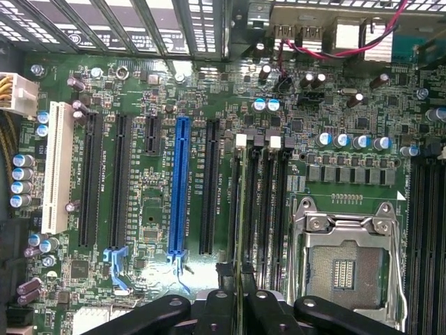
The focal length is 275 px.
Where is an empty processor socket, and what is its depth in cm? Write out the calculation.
Pixel: (346, 263)
Edge pixels: (303, 263), (394, 259)
Size in the image = sqrt((394 - 303)^2 + (263 - 259)^2) = 91 px
Real size: about 6.2 cm
Depth = focal length * real size / size in the image = 275 * 6.2 / 91 = 18.7 cm
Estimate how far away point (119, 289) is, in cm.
18.8
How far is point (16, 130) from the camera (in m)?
0.186
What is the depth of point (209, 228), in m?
0.187
